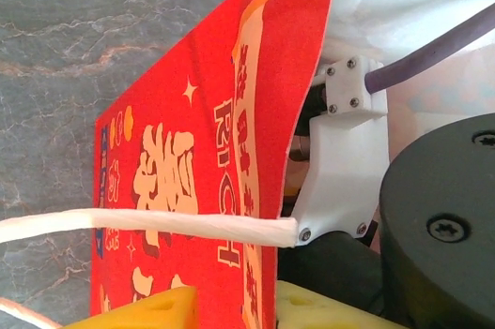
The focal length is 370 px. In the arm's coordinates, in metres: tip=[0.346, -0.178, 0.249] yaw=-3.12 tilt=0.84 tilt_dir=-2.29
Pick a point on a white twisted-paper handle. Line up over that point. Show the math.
White twisted-paper handle: pixel (248, 230)
Where the gripper would land: (52, 245)
Offset right in the image ≈ -0.008 m, after correcting for the viewing angle (in raw pixels, the point is right of the landing spot)
Offset up in the image ≈ 0.019 m
Image right, in the arm's axes = (cos(yaw), sin(yaw)) = (cos(-3.12), sin(-3.12)) = (-1.000, -0.022)
Image up, in the arm's axes = (-sin(yaw), cos(yaw)) = (0.022, -1.000)
Move = offset right × image right + offset up × image up = -0.008 × (-1.000, -0.022) + 0.019 × (0.022, -1.000) = (0.008, -0.019) m
Target = tip + move = (0.346, -0.178) + (0.008, -0.019) = (0.354, -0.197) m
Distance to move = √(0.008² + (-0.019)²) = 0.021 m
Lined up before moving (within 0.02 m)? 0.021 ≥ 0.02, so no
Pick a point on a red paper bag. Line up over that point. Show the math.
Red paper bag: pixel (194, 140)
Where the gripper would land: (52, 245)
Offset right in the image ≈ 0.012 m
Offset up in the image ≈ 0.050 m
Image right, in the arm's axes = (cos(yaw), sin(yaw)) = (cos(-3.12), sin(-3.12)) = (-1.000, -0.022)
Image up, in the arm's axes = (-sin(yaw), cos(yaw)) = (0.022, -1.000)
Move = offset right × image right + offset up × image up = 0.012 × (-1.000, -0.022) + 0.050 × (0.022, -1.000) = (-0.011, -0.050) m
Target = tip + move = (0.346, -0.178) + (-0.011, -0.050) = (0.335, -0.228) m
Distance to move = √((-0.011)² + (-0.050)²) = 0.051 m
Lined up before moving (within 0.02 m)? 0.051 ≥ 0.02, so no
